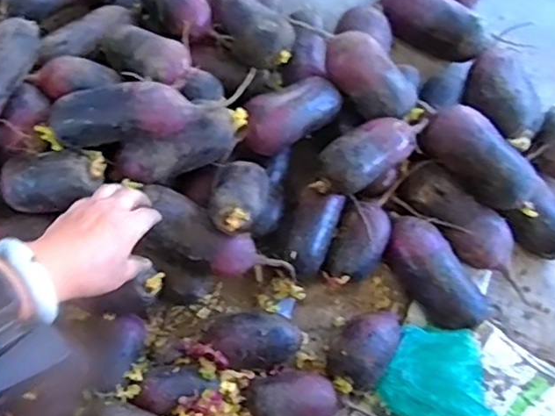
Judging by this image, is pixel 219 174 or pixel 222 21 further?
pixel 222 21

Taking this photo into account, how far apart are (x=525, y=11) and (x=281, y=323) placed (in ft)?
1.863

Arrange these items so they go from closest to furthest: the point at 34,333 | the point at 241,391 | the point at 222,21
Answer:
1. the point at 34,333
2. the point at 241,391
3. the point at 222,21

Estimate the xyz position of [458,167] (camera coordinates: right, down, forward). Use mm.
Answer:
(195, -43, 721)

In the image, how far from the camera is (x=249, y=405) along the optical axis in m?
0.615

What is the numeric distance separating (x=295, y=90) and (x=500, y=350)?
39.1 centimetres

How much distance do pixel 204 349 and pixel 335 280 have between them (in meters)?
0.178

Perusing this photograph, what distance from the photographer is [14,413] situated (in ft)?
1.681

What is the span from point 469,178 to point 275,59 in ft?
0.849

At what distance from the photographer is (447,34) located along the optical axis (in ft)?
2.639

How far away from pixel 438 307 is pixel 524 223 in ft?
0.499

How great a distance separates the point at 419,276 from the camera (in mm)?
715

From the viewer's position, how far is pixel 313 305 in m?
0.724

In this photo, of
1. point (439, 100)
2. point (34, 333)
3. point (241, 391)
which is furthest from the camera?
point (439, 100)

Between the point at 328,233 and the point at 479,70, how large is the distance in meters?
0.292

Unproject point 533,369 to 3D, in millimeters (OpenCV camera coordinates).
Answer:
(288, 192, 751)

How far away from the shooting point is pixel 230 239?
613mm

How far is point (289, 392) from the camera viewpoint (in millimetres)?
618

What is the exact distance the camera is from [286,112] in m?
0.667

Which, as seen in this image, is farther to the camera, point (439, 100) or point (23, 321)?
point (439, 100)

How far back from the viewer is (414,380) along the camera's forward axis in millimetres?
678

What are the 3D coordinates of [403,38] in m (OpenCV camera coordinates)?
(0.151, -0.216, 0.816)
